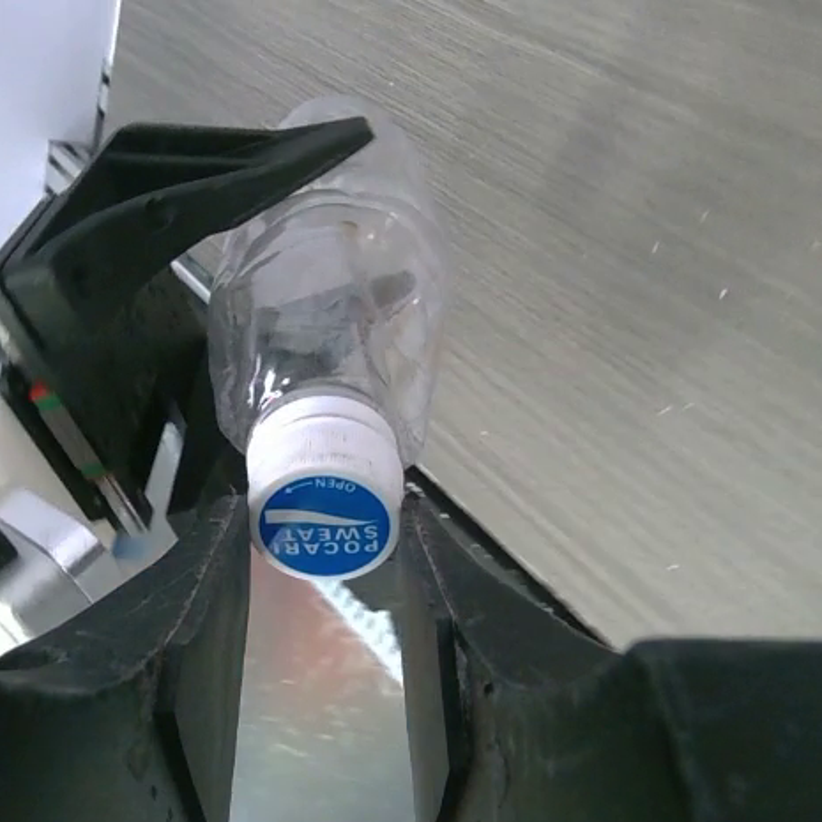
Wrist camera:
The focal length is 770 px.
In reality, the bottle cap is 2.8 cm wide.
